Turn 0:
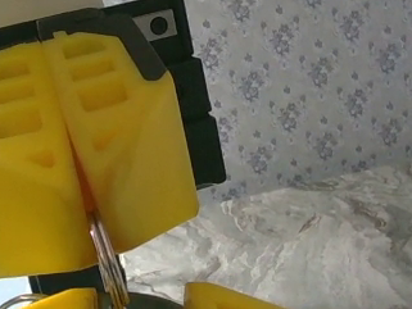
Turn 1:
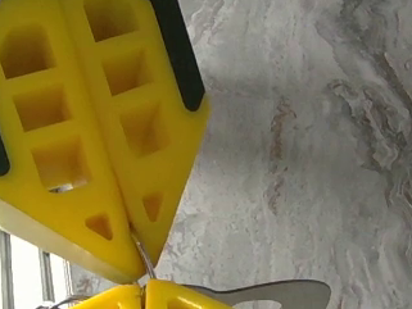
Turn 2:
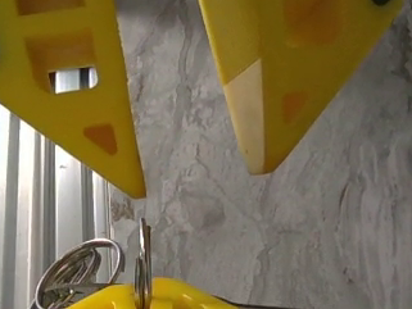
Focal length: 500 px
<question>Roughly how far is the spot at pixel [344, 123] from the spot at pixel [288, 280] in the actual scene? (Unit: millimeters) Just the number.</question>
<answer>140</answer>
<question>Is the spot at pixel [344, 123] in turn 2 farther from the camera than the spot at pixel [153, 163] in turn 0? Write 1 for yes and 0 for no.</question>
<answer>1</answer>
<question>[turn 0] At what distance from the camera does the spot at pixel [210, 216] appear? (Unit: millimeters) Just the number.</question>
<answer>774</answer>
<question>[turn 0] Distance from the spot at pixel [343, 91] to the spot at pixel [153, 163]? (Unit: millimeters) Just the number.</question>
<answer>801</answer>
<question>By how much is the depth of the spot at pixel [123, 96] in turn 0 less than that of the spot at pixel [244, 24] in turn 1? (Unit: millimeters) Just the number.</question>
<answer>431</answer>
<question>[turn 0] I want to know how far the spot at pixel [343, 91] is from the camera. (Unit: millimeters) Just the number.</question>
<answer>856</answer>
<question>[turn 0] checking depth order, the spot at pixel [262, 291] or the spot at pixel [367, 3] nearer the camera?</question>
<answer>spot at pixel [262, 291]</answer>
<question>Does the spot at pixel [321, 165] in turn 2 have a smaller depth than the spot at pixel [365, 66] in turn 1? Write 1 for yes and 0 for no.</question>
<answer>1</answer>
